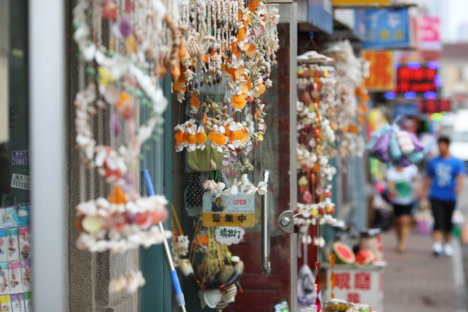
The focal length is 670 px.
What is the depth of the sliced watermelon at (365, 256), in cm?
624.6
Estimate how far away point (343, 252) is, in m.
6.221
